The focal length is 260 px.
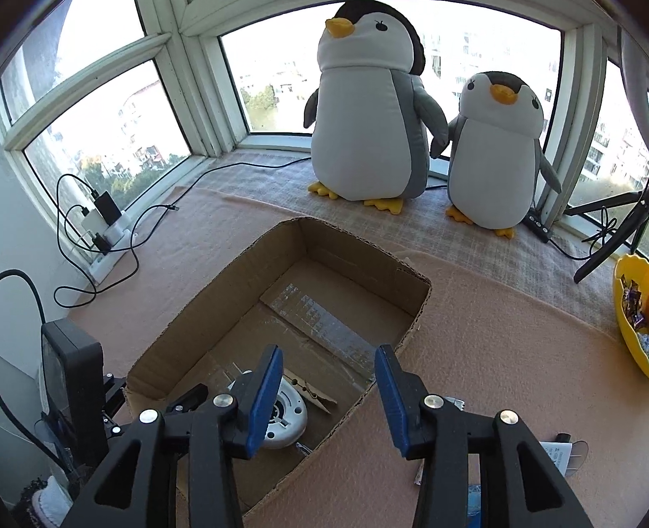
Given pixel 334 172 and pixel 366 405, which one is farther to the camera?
pixel 334 172

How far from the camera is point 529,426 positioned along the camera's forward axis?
149mm

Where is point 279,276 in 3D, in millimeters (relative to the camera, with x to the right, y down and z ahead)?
(-52, 14, 295)

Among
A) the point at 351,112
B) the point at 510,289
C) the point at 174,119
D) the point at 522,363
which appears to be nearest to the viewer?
the point at 522,363

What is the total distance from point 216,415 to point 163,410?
0.218 m

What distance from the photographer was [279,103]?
1.599 ft

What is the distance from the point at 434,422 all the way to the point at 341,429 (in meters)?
0.158

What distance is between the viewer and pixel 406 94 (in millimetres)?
251

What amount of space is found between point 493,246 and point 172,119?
2.327 ft

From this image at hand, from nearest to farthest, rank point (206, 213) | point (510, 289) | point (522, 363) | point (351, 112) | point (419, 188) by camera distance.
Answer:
point (522, 363) < point (510, 289) < point (351, 112) < point (419, 188) < point (206, 213)

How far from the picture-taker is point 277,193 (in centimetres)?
42.7

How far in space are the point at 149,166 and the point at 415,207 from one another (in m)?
0.588

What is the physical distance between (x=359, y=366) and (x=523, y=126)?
306 millimetres

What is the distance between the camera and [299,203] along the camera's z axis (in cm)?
39.7

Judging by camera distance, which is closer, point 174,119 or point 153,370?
point 153,370

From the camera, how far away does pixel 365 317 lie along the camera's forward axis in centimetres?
24.9

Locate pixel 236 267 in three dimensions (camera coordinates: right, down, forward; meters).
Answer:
(-0.087, 0.003, 0.248)

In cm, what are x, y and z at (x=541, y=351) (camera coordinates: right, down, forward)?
(23.0, 8.6, 19.1)

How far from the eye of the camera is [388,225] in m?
0.337

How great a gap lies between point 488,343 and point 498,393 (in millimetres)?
53

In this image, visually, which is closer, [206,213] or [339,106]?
[339,106]

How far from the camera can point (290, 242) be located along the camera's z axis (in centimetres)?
28.9

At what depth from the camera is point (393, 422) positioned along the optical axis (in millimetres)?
73
